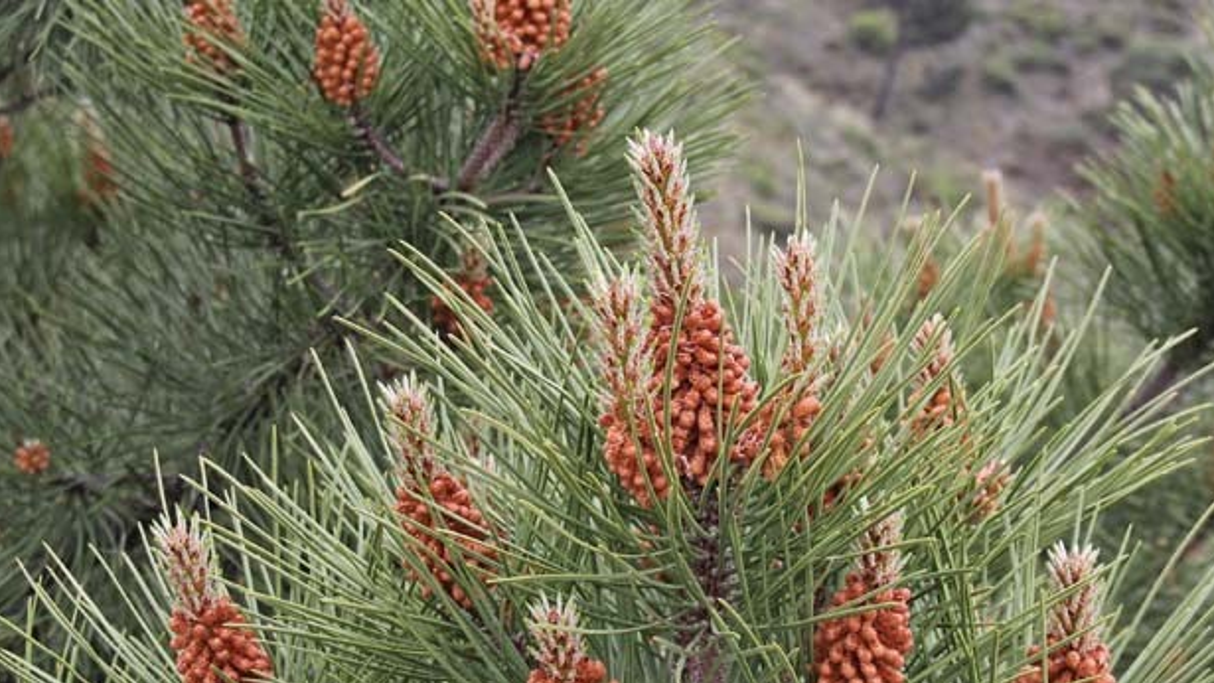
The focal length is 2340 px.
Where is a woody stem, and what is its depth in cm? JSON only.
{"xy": [273, 214], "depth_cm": 83.5}
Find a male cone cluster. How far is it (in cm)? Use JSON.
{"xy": [674, 350], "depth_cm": 52.2}
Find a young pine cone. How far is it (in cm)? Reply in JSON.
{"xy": [218, 646], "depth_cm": 58.3}
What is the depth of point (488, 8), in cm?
74.0
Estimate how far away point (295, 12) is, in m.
0.790
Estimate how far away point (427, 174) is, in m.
0.796
